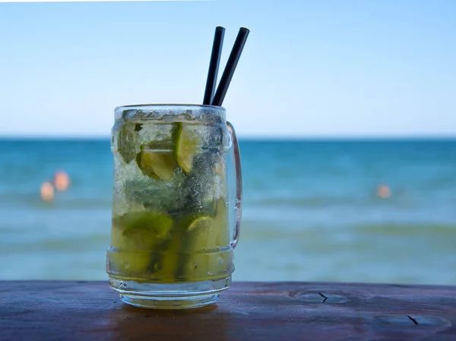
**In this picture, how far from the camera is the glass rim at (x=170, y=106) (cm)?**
62.6 centimetres

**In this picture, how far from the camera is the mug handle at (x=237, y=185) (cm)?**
67.3 centimetres

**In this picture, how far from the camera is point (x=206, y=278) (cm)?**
62.9 centimetres

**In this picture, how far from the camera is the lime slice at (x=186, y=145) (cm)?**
62.7 centimetres

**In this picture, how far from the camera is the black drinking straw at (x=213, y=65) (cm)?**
65.6 centimetres

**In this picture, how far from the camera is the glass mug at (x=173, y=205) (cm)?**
61.9 centimetres

